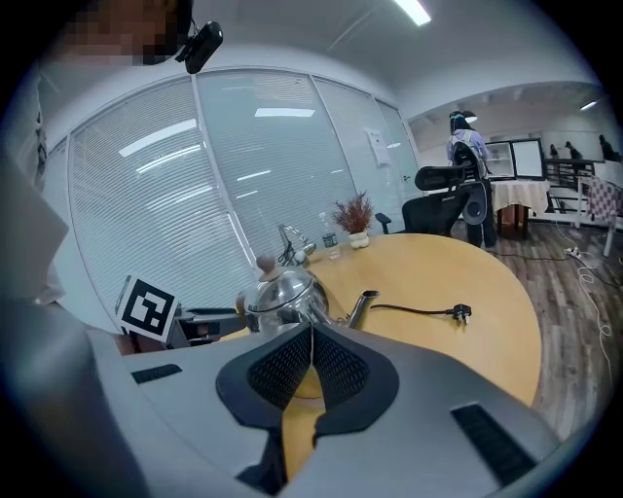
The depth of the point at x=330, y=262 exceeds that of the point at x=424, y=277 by 351 mm.
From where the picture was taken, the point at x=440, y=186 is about 609 mm away.
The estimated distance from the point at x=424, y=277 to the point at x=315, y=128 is 1337 mm.
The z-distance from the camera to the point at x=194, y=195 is 672 mm.
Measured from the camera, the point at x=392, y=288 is 367 mm away.
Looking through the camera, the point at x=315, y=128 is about 1037 mm away.
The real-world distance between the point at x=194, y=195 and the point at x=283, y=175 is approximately 580 mm.
